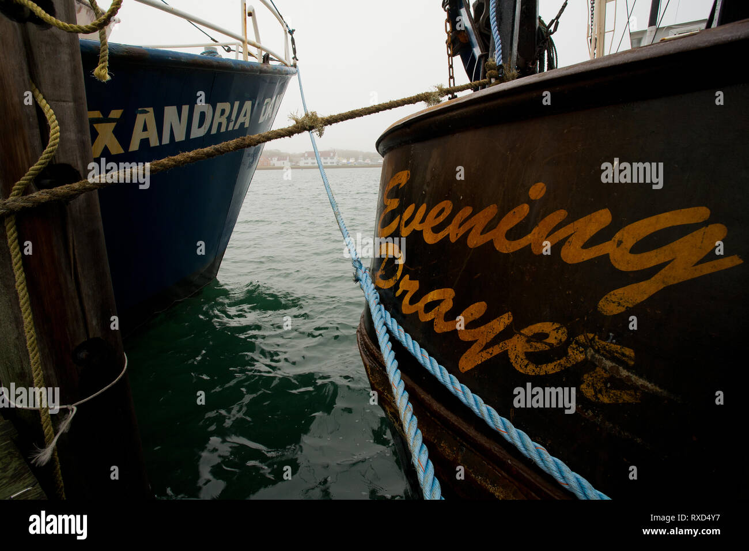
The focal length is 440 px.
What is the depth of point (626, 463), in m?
1.758
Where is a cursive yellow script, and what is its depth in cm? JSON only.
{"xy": [576, 239], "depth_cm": 178.3}
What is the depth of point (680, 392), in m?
1.660
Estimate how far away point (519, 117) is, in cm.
189.7
